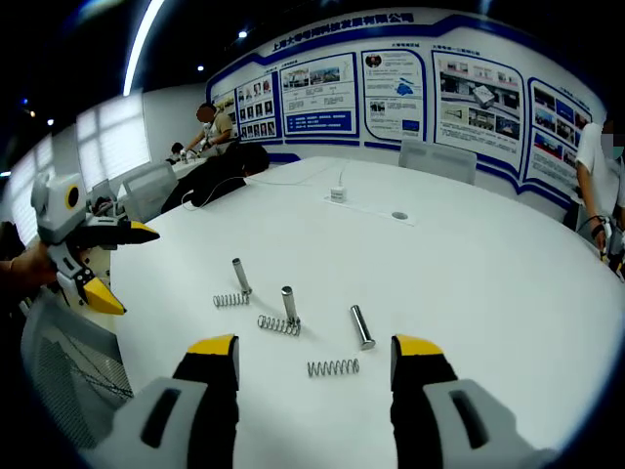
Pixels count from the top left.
In terms of distance to the camera, between pixel (x=242, y=407) and pixel (x=435, y=351) the larger belongs to pixel (x=242, y=407).
Looking at pixel (x=270, y=109) and pixel (x=244, y=395), what sits nearer the lens is pixel (x=244, y=395).
Measured in 3D, the distance from pixel (x=283, y=149) to pixel (x=314, y=352) is 3139 mm.
